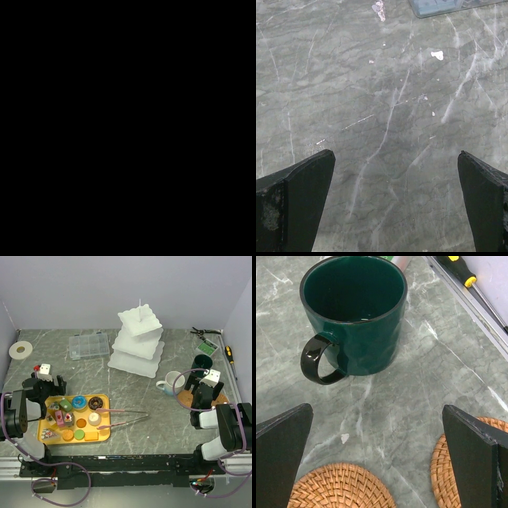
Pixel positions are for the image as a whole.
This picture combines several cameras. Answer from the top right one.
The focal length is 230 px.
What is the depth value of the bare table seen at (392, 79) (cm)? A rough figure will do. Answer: 20cm
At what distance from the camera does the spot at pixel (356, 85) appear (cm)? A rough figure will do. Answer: 20cm
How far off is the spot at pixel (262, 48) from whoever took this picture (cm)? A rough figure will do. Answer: 22cm
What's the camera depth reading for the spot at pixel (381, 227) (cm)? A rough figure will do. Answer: 16cm
